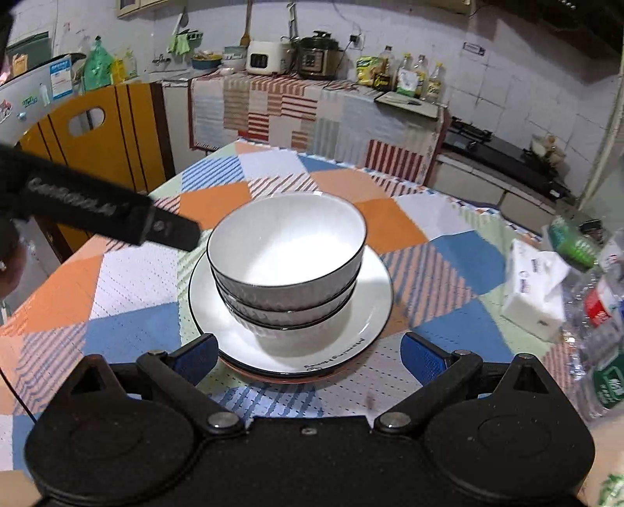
Taking depth into account, the tissue pack at pixel (536, 288) and point (112, 319) are fifty-three centimetres apart.
The actual distance between point (433, 68) and point (255, 244) is close to one hundred fifty-five centimetres.
Between point (149, 184) and point (490, 351), the distance is seventy-seven centimetres.
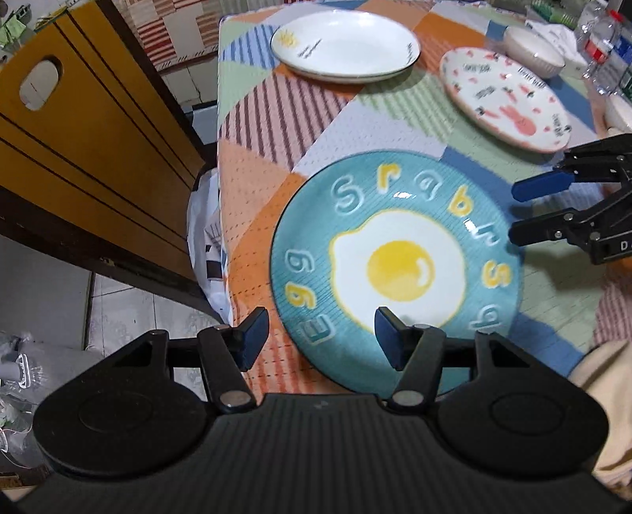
Taking depth into account, the teal plate at pixel (395, 273) and point (512, 116) are twenty-seven centimetres apart.
The actual distance between the tabletop at pixel (277, 119) and point (393, 101) is close to fourteen centimetres.
Between the white plate at pixel (346, 46) and the pink-rimmed plate at pixel (506, 97), the distance is twenty-four centimetres.
